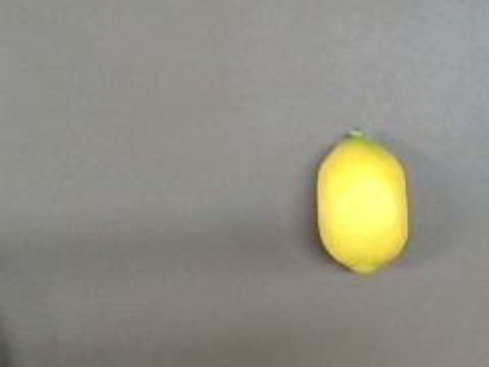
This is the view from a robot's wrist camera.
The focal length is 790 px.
The physical length of the lemon comes to roughly 0.089 meters.
The lemon appears at a camera distance of 0.485 meters.
In reality, the lemon is 0.055 meters wide.
